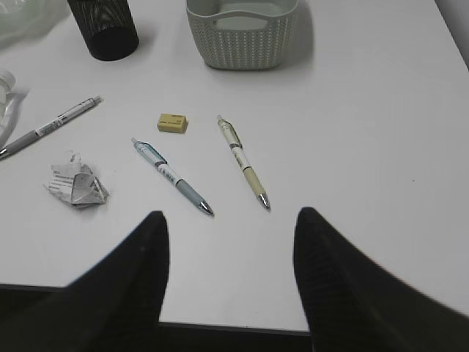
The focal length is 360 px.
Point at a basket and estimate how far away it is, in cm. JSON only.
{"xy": [241, 33], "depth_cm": 45.0}
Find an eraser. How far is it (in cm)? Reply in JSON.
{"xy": [172, 122], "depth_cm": 44.5}
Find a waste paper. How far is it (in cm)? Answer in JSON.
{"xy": [75, 185], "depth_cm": 37.3}
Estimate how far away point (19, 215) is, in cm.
38.7
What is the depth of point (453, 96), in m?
0.46
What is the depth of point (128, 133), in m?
0.45
